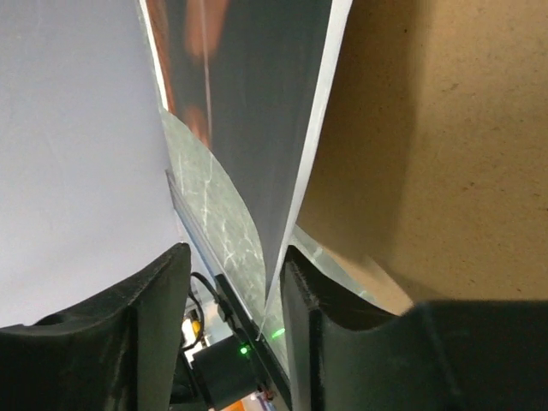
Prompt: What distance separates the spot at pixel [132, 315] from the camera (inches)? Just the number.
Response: 2.9

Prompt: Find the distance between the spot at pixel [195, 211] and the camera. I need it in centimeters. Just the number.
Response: 47.4

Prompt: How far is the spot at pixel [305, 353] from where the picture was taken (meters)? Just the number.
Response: 0.076

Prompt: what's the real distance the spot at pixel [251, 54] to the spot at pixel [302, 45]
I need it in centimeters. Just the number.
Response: 4.5

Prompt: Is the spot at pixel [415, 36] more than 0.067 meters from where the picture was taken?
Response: yep

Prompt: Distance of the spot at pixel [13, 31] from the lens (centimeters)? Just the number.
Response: 35.0

